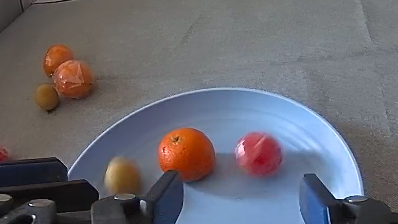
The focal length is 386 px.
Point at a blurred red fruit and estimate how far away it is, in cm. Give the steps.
Position in the image: (258, 153)
Opposite edges: (235, 154), (282, 154)
Apparent size = 282 − 235 = 47 px
True size ≈ 3.0 cm
Distance from the camera = focal length × true size ÷ apparent size = 386 × 3.0 ÷ 47 = 24.6 cm
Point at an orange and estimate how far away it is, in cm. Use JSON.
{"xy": [186, 153], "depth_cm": 24.4}
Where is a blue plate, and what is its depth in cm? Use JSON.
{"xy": [335, 157], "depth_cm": 23.0}
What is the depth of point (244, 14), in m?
0.422
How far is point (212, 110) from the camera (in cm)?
28.9
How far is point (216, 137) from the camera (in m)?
0.281
